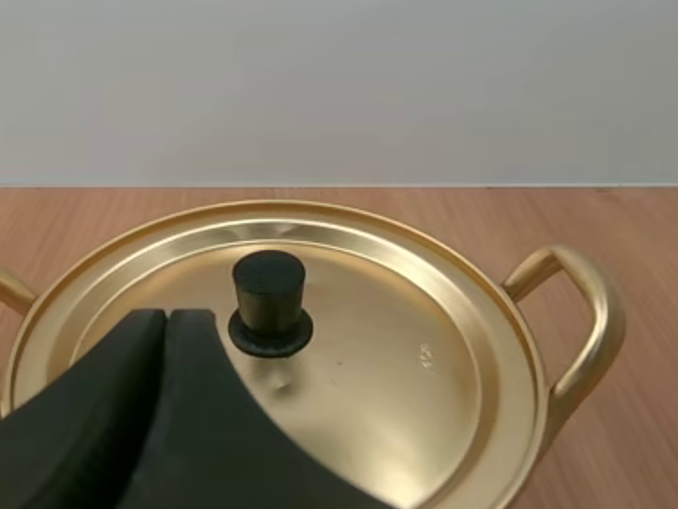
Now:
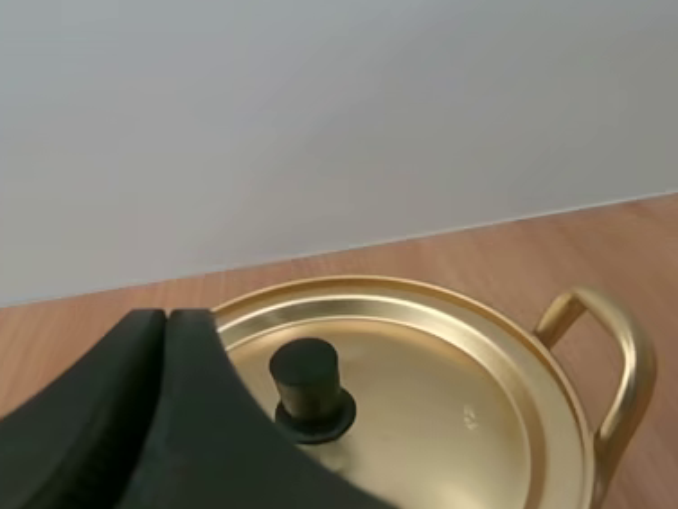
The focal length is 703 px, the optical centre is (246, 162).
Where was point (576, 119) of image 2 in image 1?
[568, 95]
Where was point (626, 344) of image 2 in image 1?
[599, 307]
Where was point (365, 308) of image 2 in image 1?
[334, 238]
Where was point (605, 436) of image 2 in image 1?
[559, 392]
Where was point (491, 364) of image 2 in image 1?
[454, 309]
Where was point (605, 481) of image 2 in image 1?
[551, 436]
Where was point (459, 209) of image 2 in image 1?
[434, 165]
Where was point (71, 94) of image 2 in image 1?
out of view
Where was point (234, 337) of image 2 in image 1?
[197, 244]
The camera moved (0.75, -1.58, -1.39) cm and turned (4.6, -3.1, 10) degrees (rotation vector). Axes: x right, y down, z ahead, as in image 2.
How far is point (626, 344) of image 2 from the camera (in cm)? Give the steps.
Match in image 1: (599, 307)
Lens distortion: small
Without the rotation = (599, 307) rotated by (-4.6, 3.1, -10) degrees = (680, 301)
Disparity in x = 680 − 626 = 54 px
Pixels from centre = 680 − 246 = 434 px
Depth = (focal length × move right − pixels from centre × move ahead) / disparity = (703 × 0.75 − 434 × (-1.39)) / 54 = (527.25 − (-603.26)) / 54 = 1130.51 / 54 = 20.9 cm
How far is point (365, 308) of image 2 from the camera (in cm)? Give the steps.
Match in image 1: (334, 238)
Lens distortion: small
Without the rotation = (334, 238) rotated by (-4.6, 3.1, -10) degrees = (391, 276)
Disparity in y = 276 − 308 = -32 px
Pixels from centre = 276 − 162 = 114 px
Depth = (focal length × move down − pixels from centre × move ahead) / disparity = (703 × (-1.58) − 114 × (-1.39)) / (-32) = (-1110.74 − (-158.46)) / (-32) = -952.28 / (-32) = 29.8 cm
